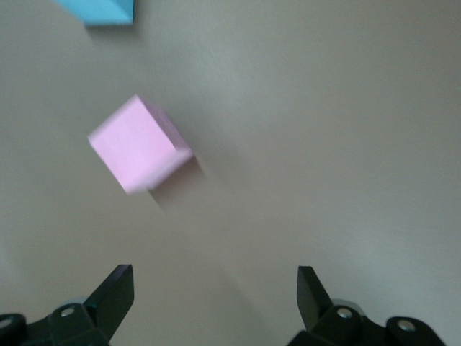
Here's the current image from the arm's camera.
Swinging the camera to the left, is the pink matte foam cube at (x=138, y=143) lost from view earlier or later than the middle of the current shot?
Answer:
Later
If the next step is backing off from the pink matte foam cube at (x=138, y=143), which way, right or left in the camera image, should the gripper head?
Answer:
Right
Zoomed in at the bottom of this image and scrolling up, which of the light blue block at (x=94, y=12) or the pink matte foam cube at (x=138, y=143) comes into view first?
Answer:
The pink matte foam cube
